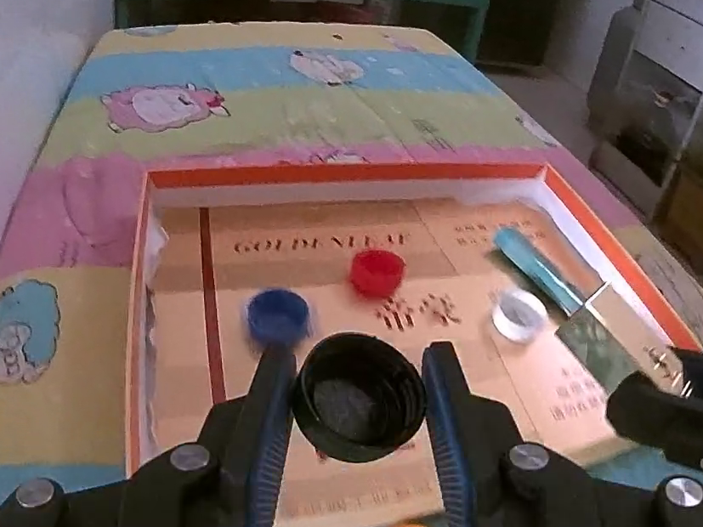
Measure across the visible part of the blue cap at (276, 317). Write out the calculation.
Real size ≈ 3.1 cm
Opposite edges: (246, 317), (308, 317)
Size in pixels = 308 − 246 = 62 px
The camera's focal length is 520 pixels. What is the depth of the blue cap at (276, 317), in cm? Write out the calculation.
Distance = focal length × real size / size in pixels = 520 × 3.1 / 62 = 26.0 cm
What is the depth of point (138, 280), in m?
0.243
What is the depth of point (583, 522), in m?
0.061
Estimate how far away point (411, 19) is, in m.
2.300
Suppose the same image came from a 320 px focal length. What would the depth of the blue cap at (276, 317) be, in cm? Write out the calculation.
Distance = focal length × real size / size in pixels = 320 × 3.1 / 62 = 16.0 cm
